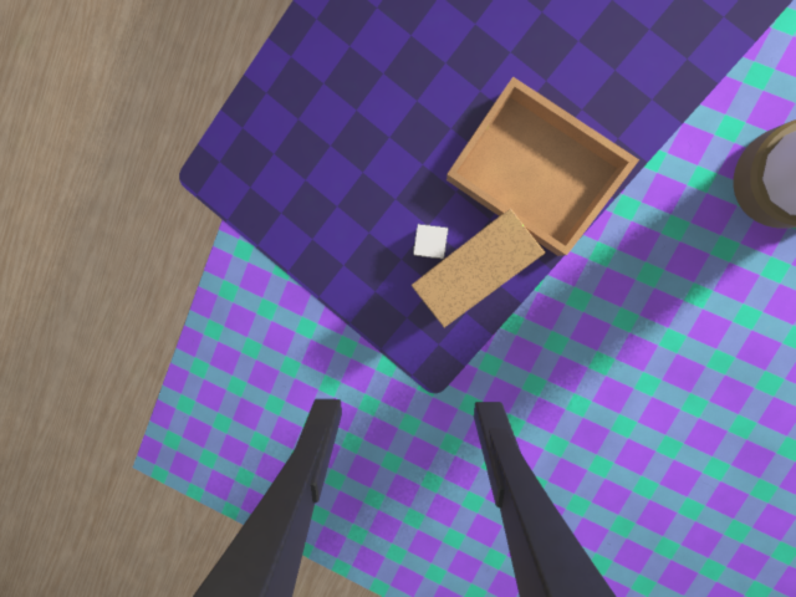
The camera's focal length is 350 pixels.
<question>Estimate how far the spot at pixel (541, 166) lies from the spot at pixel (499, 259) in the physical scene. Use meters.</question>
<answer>about 0.12 m</answer>
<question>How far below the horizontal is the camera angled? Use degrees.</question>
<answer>about 82 degrees</answer>
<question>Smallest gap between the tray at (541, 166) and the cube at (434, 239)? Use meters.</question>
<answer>about 0.04 m</answer>
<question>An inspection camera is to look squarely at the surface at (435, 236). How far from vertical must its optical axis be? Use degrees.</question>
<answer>about 0 degrees</answer>
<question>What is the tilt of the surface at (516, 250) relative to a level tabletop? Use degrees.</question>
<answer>about 0 degrees</answer>
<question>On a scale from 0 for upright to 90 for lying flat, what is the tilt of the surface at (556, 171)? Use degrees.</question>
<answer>about 90 degrees</answer>
